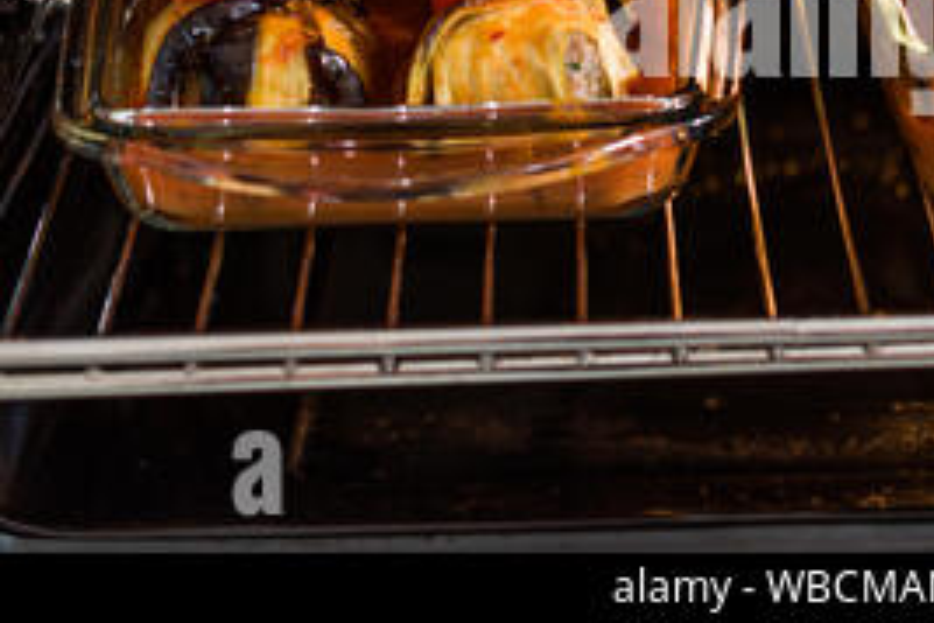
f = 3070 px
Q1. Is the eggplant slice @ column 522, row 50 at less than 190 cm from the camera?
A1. Yes.

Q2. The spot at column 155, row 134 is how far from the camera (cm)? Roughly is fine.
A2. 81 cm.

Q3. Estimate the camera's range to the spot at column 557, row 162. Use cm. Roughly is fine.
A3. 81 cm.

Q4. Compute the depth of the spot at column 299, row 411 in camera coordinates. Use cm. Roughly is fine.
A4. 90 cm.

